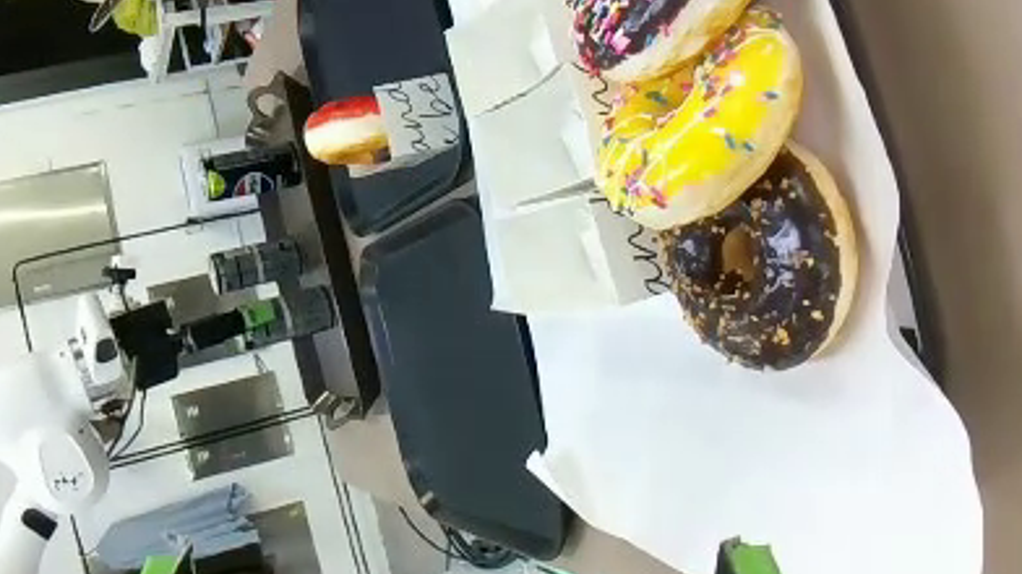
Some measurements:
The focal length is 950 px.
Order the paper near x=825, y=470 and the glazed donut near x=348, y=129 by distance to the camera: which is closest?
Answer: the paper
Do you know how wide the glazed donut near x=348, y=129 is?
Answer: ~4.8 cm
